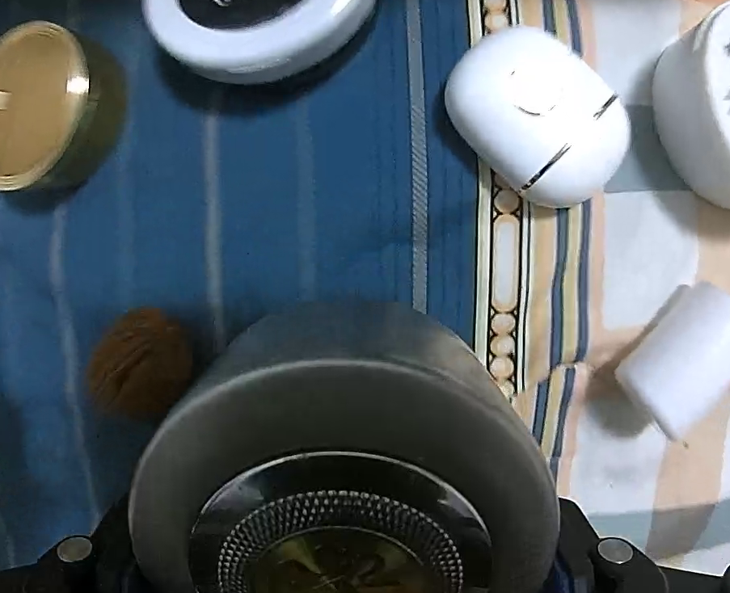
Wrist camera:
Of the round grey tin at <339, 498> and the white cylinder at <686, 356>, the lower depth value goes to the round grey tin.
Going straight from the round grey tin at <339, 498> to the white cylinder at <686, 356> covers 148 mm.
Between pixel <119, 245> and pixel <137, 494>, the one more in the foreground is pixel <137, 494>.
